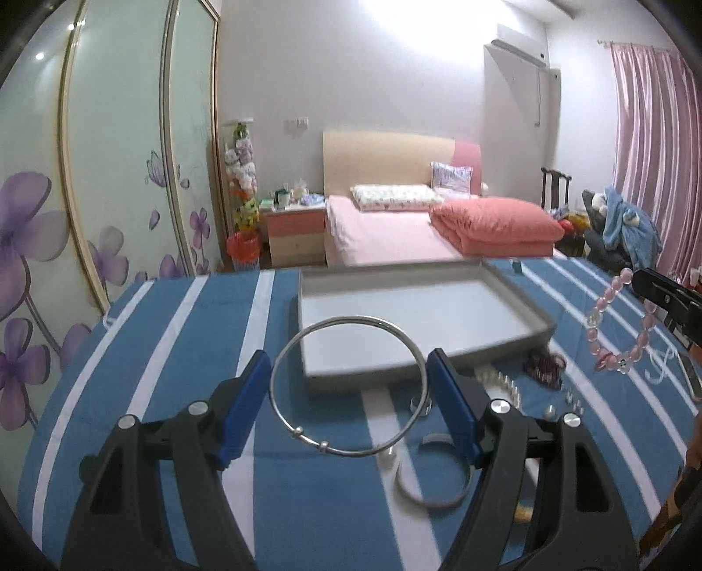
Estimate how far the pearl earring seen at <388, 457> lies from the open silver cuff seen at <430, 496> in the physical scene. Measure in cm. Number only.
5
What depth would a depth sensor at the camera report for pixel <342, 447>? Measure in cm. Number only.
20
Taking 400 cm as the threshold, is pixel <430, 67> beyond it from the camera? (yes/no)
No.
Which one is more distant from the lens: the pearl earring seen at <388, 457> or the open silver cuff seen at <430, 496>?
pearl earring
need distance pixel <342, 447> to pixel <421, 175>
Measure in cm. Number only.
230
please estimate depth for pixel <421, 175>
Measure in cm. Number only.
213
